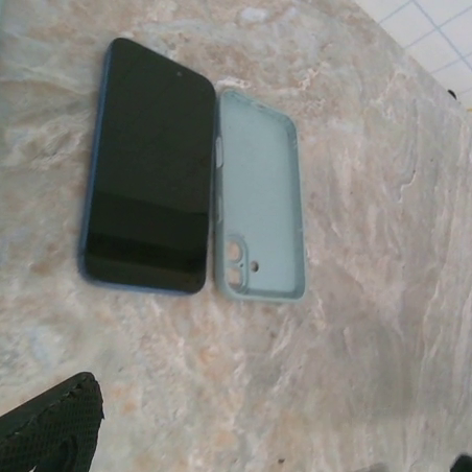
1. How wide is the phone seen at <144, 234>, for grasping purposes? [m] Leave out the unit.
0.071
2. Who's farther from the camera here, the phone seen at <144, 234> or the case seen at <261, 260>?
case
